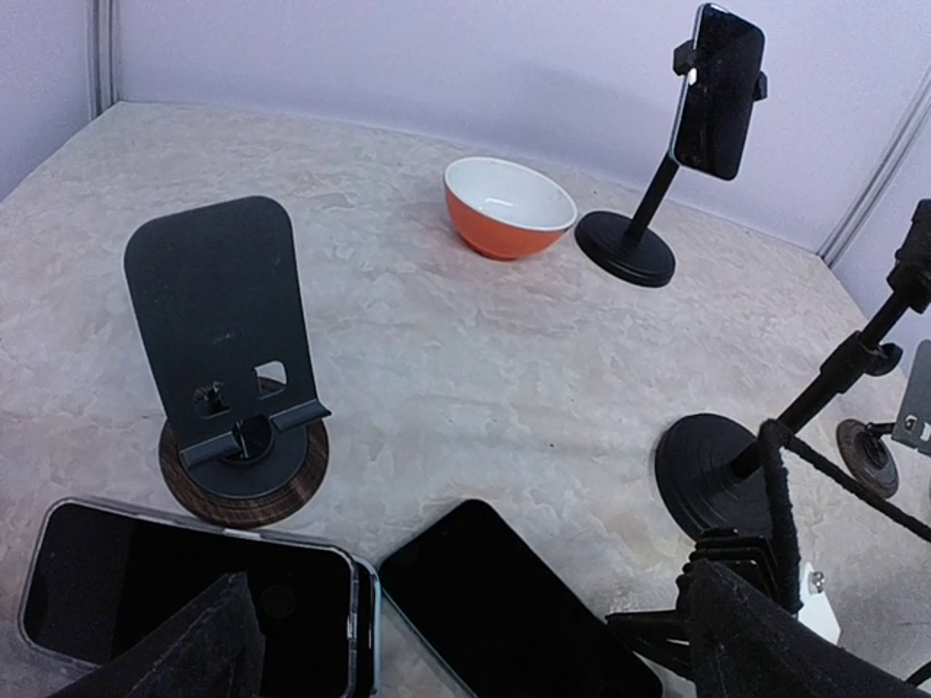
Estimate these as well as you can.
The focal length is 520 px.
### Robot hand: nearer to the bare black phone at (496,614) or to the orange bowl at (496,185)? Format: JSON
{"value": "bare black phone"}

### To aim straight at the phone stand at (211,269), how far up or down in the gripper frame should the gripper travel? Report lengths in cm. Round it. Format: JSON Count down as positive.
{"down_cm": -4}

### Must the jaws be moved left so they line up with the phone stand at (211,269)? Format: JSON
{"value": true}

